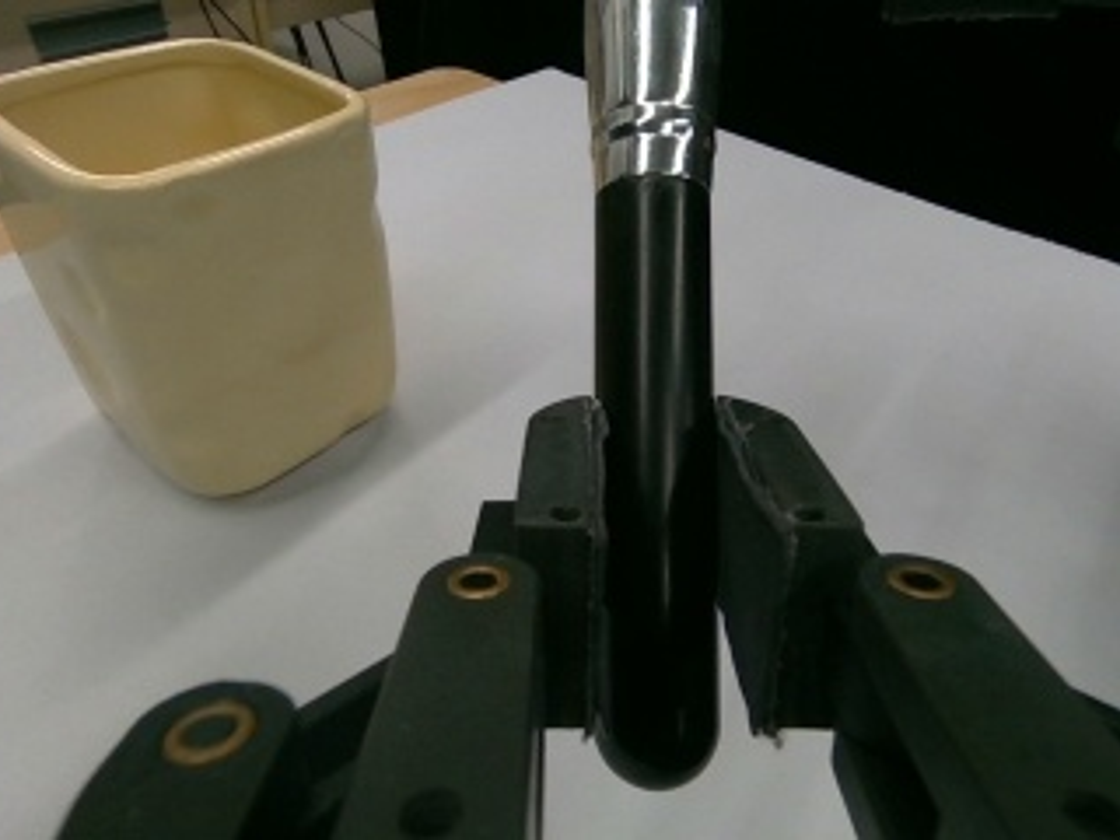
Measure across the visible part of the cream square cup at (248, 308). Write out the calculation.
True size ≈ 12.8 cm
Opposite edges: (134, 52), (312, 451)
Size in the image = sqrt((312 - 134)^2 + (451 - 52)^2) = 437 px
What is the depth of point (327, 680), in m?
0.200
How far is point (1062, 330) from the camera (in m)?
0.351
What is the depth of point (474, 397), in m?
0.288
